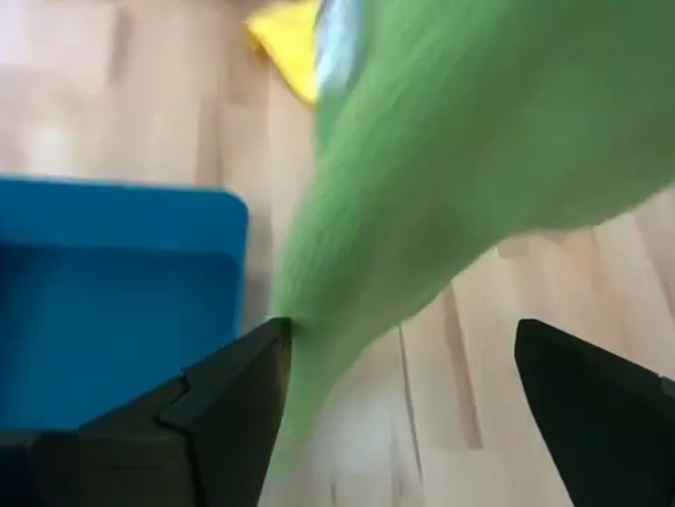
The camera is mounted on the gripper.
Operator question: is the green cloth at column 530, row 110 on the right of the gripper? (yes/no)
yes
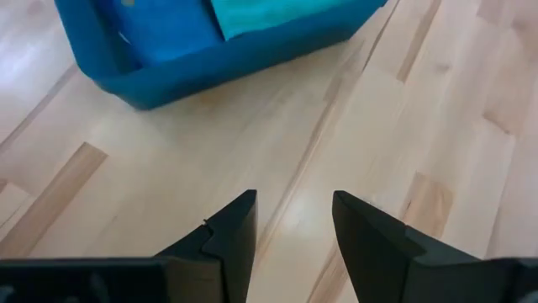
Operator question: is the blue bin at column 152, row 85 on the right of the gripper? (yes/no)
no
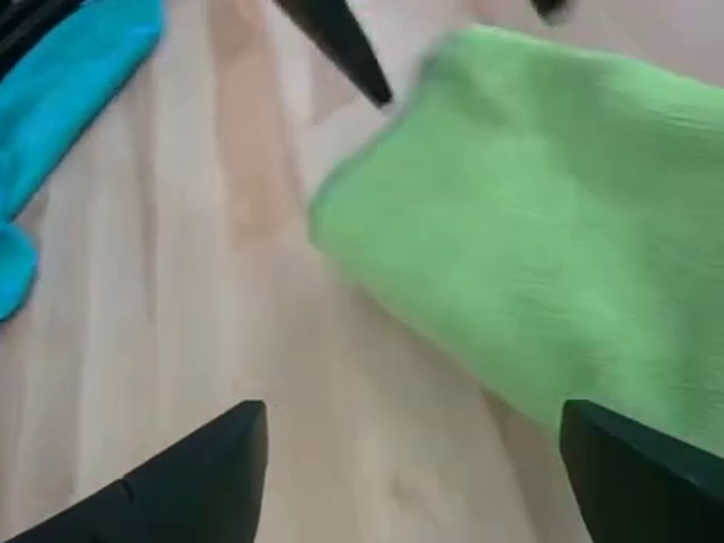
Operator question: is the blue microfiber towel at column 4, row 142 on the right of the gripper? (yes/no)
no
